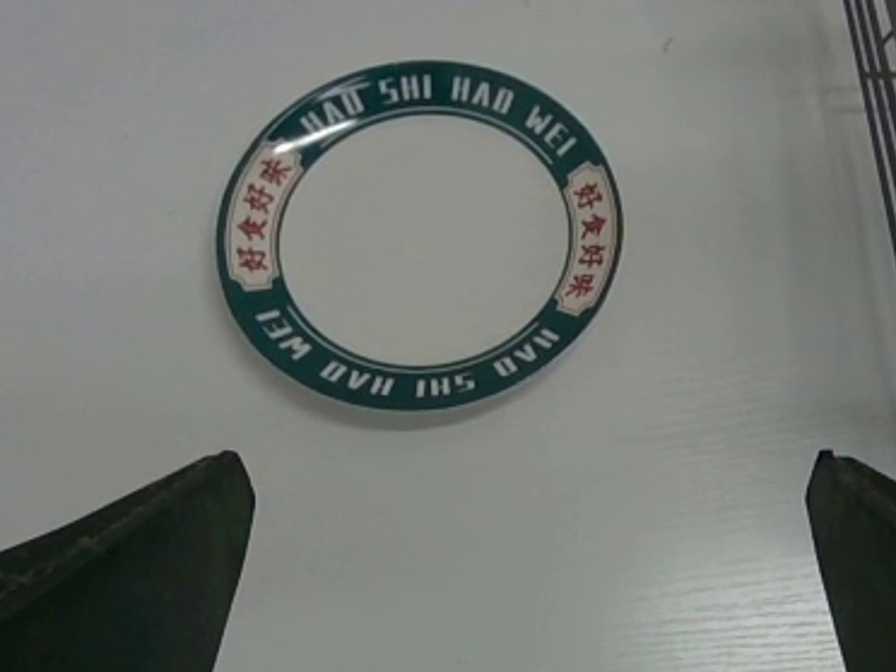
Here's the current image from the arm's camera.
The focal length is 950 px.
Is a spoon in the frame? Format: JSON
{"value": false}

